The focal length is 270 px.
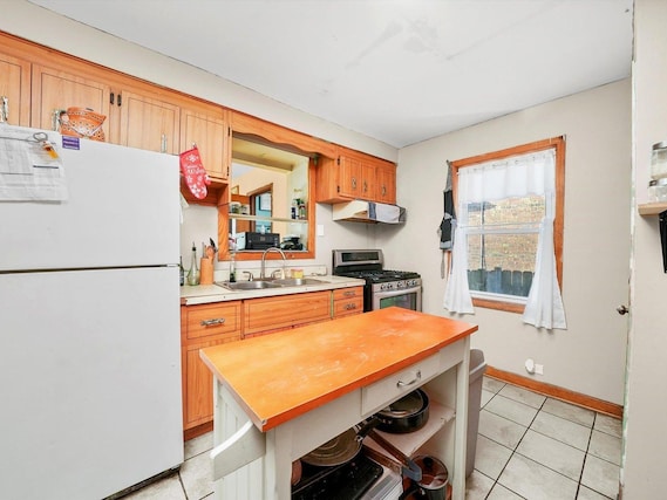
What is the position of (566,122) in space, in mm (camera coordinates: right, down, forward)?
(2060, -1124, 2290)

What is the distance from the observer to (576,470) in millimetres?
1530

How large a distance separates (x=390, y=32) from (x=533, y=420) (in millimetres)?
2948

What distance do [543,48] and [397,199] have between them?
2114mm

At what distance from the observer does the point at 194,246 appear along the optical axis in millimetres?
2413

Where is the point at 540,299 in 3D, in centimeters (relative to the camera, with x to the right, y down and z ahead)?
(189, 45, 237)

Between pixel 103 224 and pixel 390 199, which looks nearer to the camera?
pixel 103 224

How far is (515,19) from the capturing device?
156cm

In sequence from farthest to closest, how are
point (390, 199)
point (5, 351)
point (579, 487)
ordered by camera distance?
1. point (390, 199)
2. point (579, 487)
3. point (5, 351)

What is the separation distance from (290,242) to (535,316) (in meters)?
2.52

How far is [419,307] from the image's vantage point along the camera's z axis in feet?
10.8

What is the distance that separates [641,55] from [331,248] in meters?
2.76

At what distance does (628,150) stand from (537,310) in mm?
1445

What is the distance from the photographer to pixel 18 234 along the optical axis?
1.22m

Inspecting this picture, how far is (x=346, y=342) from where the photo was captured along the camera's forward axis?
1101mm

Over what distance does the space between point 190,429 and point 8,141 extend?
1846 millimetres

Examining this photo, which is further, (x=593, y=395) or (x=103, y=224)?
(x=593, y=395)

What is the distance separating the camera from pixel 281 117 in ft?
8.70

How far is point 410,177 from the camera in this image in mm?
3543

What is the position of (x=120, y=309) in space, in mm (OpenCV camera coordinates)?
(-1057, 298, 1421)

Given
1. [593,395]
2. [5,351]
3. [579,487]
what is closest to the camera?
[5,351]

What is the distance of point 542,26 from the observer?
1.60 metres

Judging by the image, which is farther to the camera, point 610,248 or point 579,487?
point 610,248
